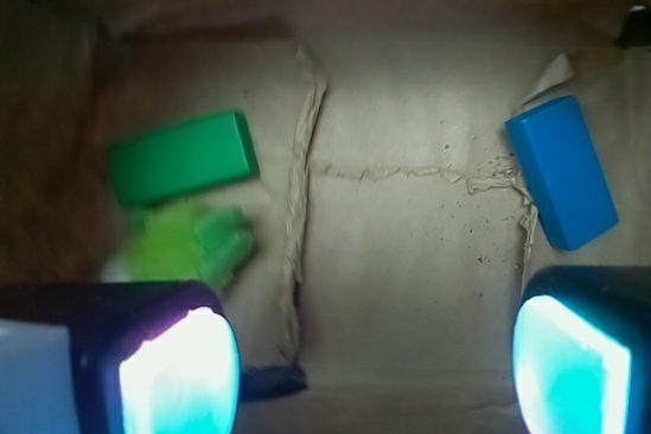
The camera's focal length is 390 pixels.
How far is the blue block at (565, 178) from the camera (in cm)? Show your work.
Real span ≈ 6.2 cm
Opposite edges: (538, 106), (590, 242)
Span in the image = sqrt((590 - 538)^2 + (242 - 106)^2) = 146 px
Depth = focal length * real span / span in the image = 390 * 6.2 / 146 = 16.6 cm
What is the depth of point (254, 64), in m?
0.19
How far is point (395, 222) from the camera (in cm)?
18.5
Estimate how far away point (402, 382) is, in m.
0.18
